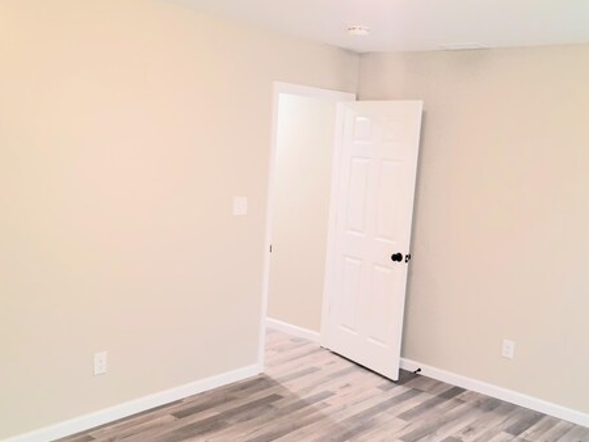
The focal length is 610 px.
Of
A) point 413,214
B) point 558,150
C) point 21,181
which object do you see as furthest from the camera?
point 413,214

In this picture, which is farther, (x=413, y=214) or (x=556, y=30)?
(x=413, y=214)

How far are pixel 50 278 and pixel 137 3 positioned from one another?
60.6 inches

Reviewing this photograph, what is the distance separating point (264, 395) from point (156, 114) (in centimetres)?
193

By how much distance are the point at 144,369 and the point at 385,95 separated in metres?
2.67

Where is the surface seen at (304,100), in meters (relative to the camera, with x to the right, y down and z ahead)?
(0.09, -1.01, 5.14)

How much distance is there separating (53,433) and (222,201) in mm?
1664

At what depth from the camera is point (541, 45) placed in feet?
12.6

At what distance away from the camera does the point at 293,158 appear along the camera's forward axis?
5279 millimetres

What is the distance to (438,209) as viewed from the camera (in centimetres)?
444

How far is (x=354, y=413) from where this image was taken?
3812mm

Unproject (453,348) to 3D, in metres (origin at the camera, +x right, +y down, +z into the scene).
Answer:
(1.17, 0.94, 4.41)

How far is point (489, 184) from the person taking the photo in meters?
4.16

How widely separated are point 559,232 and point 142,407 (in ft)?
9.28

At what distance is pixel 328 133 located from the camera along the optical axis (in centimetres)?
503

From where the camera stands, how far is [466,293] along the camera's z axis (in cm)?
431

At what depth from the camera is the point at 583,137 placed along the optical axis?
147 inches

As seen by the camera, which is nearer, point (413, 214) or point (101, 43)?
point (101, 43)

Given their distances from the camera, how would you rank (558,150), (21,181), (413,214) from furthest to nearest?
(413,214) > (558,150) > (21,181)

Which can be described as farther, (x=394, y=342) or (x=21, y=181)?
(x=394, y=342)

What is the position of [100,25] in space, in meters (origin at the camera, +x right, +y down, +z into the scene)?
(-1.00, -1.01, 3.23)

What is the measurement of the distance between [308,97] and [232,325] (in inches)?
70.0

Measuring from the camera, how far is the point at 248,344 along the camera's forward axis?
4.29 meters
